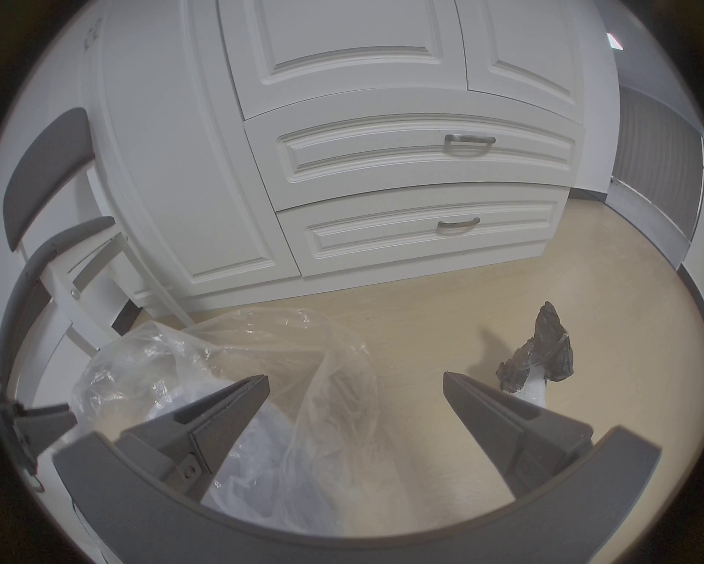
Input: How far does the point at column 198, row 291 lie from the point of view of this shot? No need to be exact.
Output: 50 cm.
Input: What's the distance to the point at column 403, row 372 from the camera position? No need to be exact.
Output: 35 cm.
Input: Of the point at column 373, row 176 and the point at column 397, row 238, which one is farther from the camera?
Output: The point at column 397, row 238.
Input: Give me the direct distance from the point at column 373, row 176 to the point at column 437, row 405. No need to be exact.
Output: 43 cm.
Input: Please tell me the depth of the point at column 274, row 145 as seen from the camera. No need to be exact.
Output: 27 cm.
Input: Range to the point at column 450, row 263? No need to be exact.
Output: 50 cm.
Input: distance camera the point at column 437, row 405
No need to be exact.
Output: 29 cm.
